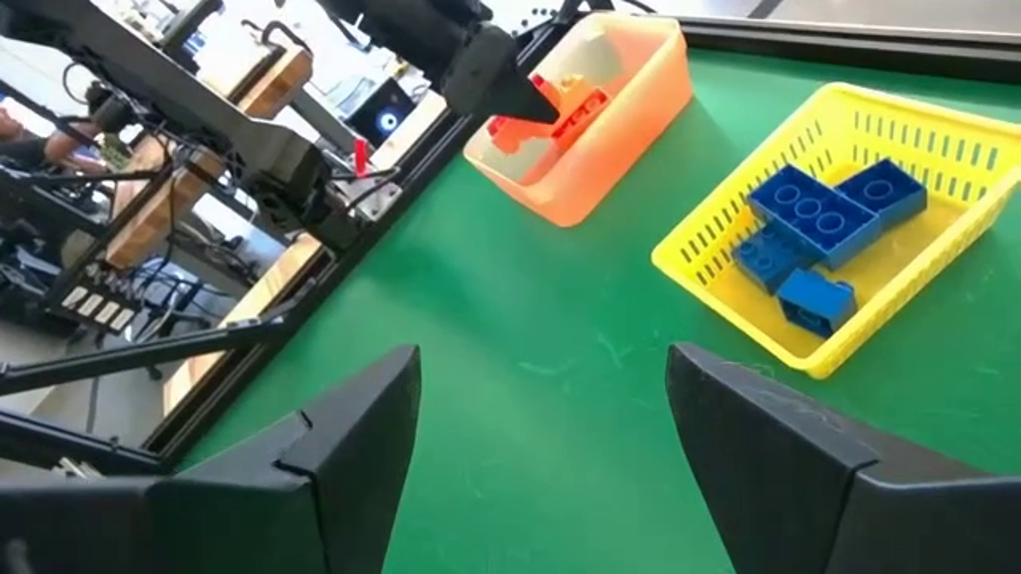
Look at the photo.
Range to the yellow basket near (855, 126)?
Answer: 0.309 m
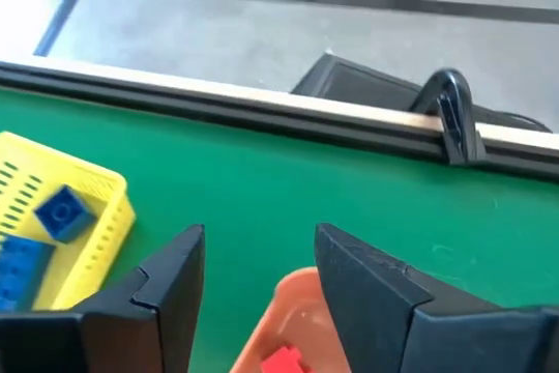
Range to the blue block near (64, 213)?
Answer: 0.263 m
